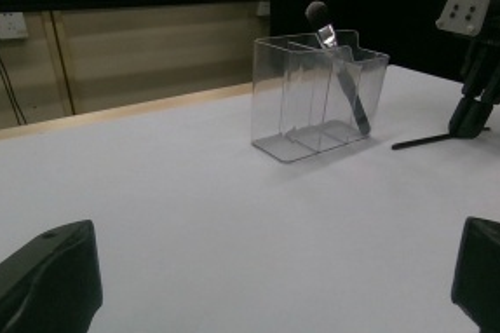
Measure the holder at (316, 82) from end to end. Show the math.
Actual size ≈ 11.3 cm
Edges: (319, 40), (319, 152)
Apparent size = 152 - 40 = 112 px
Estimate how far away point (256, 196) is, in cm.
30.9
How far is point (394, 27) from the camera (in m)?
1.08
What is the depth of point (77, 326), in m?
0.08
